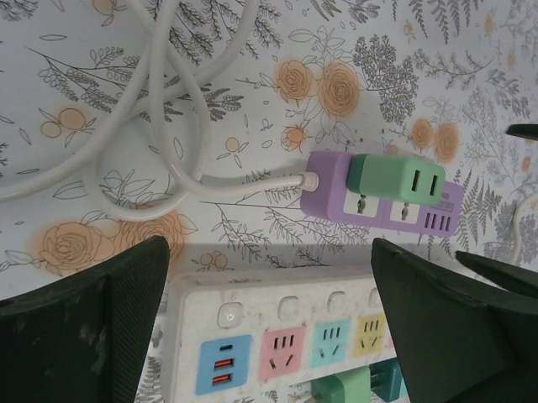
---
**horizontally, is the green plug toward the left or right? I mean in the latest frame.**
right

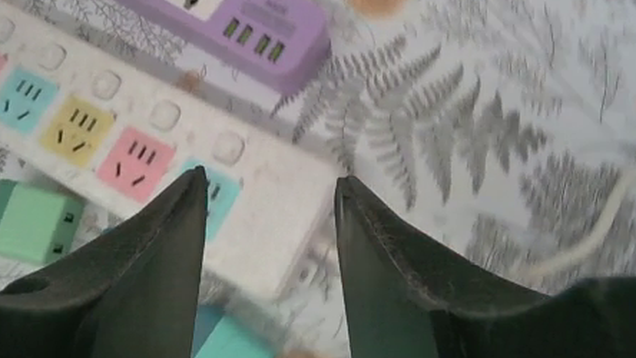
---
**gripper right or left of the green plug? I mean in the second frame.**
right

